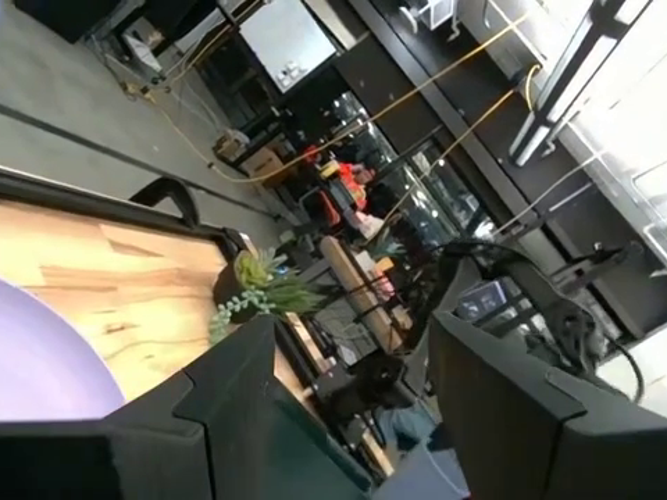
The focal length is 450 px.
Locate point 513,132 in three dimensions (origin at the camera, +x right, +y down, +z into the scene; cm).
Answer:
(192.0, -125.8, 493.3)

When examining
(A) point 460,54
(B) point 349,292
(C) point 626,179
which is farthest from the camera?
(A) point 460,54

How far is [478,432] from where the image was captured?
0.082 meters

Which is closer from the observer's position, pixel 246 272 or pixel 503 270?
pixel 246 272

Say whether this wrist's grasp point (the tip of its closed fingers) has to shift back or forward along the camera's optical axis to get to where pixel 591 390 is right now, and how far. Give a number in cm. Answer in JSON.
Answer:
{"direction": "back", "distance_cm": 4.1}

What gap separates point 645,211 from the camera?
4514 mm

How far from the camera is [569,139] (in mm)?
4798

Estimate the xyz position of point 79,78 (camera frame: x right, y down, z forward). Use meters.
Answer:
(-1.831, -1.238, 3.135)

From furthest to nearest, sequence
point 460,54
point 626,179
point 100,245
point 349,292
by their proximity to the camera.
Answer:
point 460,54 → point 626,179 → point 349,292 → point 100,245

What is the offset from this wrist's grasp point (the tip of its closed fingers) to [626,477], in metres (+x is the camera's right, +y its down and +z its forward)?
(0.028, 0.004, -0.060)

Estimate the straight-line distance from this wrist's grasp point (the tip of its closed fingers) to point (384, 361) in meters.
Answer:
0.658

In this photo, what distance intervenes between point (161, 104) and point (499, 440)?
492.7 cm

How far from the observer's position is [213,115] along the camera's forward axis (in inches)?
212.73

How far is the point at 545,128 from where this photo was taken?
12.400ft

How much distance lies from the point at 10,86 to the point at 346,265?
202.1 centimetres

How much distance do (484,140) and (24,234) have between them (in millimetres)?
5057

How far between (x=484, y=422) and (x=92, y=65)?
4.222 meters

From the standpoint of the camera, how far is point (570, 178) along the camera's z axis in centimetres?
488.8

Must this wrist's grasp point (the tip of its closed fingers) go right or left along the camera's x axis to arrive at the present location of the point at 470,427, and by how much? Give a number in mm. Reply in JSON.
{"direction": "right", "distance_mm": 21}

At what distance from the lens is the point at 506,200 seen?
493.3 centimetres

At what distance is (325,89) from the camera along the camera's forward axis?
492.9 cm

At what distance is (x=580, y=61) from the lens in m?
2.603

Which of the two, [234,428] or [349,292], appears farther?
[349,292]

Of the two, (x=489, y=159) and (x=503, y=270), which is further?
(x=489, y=159)

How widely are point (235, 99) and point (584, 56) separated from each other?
12.182 feet

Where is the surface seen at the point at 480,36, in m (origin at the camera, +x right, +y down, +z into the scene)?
(1.567, -2.293, 4.925)

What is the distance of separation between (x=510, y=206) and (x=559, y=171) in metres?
0.618
